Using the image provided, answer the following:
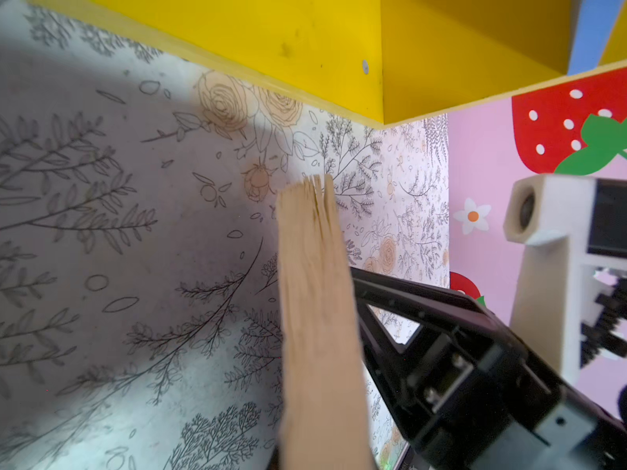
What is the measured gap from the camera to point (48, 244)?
89mm

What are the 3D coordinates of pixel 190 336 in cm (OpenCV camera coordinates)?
(-5.7, 4.5, 12.3)

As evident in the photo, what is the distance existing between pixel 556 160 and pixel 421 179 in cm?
23.9

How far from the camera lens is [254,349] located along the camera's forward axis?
0.150 meters

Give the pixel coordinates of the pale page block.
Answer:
(315,304)

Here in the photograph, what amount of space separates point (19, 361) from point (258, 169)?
4.55 inches

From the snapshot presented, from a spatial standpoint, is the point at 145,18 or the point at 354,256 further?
the point at 354,256

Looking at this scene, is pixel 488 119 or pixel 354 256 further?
pixel 488 119

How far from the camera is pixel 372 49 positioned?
218 millimetres

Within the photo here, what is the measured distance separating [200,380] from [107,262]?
6.6 cm

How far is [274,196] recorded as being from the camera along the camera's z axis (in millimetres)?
160

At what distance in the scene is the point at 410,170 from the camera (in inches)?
12.61

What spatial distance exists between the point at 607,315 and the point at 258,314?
17.9 centimetres

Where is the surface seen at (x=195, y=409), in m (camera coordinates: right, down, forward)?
(-0.056, 0.078, 0.125)

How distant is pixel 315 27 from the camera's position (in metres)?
0.167

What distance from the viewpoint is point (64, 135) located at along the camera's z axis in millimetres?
92

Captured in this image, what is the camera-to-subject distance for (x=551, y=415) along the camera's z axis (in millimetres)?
88

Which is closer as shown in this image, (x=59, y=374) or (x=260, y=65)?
(x=59, y=374)
